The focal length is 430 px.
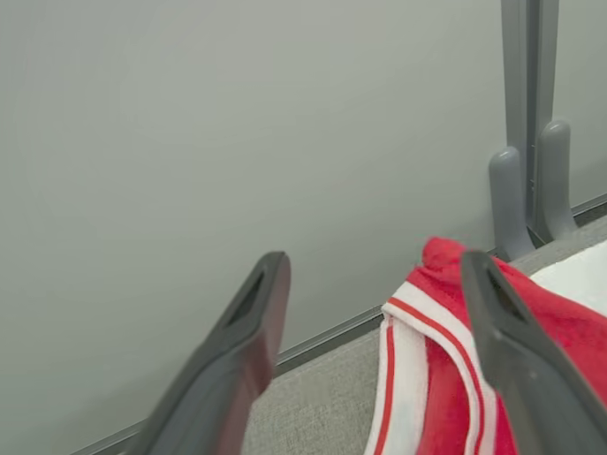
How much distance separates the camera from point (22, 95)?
1.113 feet

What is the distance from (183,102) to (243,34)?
71 millimetres

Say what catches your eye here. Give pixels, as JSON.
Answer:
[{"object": "upright post", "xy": [528, 72]}]

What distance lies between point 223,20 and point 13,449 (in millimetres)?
515

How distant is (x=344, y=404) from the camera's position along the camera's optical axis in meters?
0.212

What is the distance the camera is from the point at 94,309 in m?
0.456

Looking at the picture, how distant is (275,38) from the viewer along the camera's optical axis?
343 millimetres

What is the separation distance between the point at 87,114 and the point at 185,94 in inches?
2.83

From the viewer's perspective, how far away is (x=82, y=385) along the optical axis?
50.4 centimetres

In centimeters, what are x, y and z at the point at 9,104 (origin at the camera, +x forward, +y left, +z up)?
(34.0, 20.4, 8.6)

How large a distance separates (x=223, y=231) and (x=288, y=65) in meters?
0.165

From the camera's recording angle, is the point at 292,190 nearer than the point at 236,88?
No

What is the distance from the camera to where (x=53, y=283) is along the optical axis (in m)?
0.432

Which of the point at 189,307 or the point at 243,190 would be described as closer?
the point at 243,190

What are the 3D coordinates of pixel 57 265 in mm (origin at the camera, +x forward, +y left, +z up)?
(424, 214, -34)

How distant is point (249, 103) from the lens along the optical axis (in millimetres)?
368

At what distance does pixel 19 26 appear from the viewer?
315mm

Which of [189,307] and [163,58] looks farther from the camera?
[189,307]
